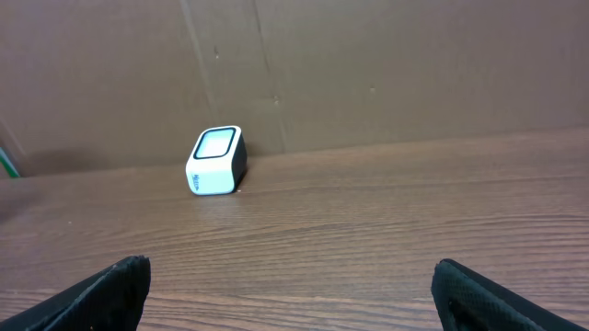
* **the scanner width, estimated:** 4 in.
